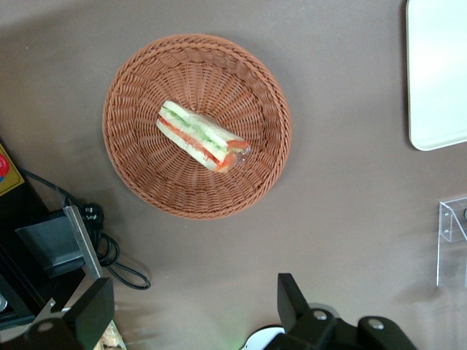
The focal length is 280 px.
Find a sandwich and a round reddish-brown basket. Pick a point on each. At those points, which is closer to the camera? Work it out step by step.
Sandwich: at (203, 137), depth ≈ 40.1 cm
Round reddish-brown basket: at (146, 168), depth ≈ 50.1 cm
Compare the depths: 40.1 < 50.1
Answer: sandwich
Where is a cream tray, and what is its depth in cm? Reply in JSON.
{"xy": [438, 74], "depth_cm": 45.6}
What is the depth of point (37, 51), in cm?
44.0
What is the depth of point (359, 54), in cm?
44.6
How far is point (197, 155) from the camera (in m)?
0.404
